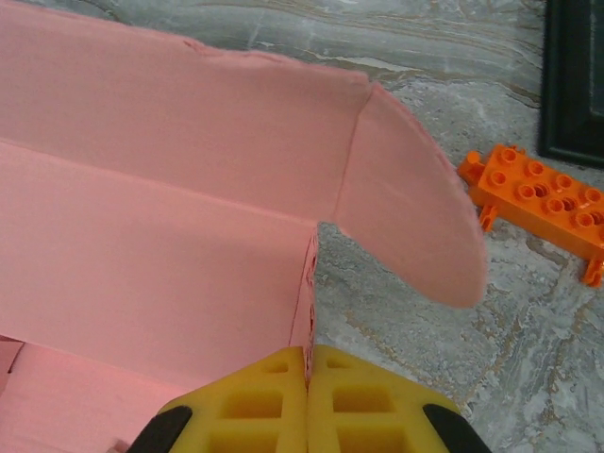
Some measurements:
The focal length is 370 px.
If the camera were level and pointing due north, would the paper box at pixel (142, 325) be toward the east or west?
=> west
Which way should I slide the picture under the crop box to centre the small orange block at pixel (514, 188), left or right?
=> left
